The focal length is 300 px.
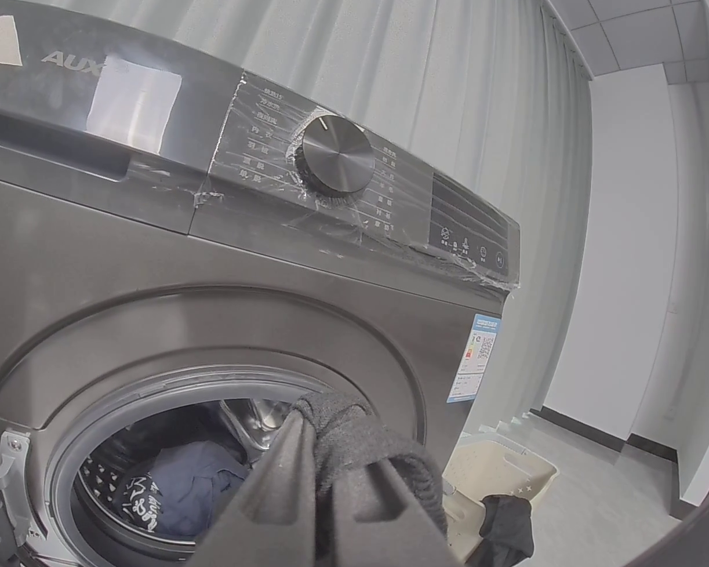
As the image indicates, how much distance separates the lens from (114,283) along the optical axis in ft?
0.49

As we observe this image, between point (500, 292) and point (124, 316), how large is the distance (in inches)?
15.15

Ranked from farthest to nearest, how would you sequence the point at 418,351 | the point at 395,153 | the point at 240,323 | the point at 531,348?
the point at 531,348, the point at 418,351, the point at 395,153, the point at 240,323

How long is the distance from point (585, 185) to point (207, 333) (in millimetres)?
2673

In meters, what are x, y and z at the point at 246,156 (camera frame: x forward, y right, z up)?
(0.171, -0.068, 0.080)

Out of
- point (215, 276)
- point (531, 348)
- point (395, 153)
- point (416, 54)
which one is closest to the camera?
point (215, 276)

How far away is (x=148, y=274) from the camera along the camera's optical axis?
0.16m

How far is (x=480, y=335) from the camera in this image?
359 millimetres

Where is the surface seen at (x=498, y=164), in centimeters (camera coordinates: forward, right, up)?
(119.8, 63.9, 50.1)

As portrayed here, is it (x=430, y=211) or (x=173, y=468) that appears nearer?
(x=430, y=211)

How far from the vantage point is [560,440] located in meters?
1.75

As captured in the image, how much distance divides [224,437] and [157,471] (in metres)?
0.17

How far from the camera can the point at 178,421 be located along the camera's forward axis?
47.7cm

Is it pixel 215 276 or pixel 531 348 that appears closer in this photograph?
pixel 215 276

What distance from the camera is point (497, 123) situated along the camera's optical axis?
1173 millimetres

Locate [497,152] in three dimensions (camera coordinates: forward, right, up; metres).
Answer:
(1.187, 0.636, 0.553)

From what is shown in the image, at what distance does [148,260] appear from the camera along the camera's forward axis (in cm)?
15.8

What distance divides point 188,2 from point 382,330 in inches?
34.29

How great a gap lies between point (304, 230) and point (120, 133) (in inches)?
5.30

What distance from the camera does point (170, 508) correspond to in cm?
34.0

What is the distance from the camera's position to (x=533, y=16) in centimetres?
135.5

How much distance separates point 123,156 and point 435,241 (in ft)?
0.83
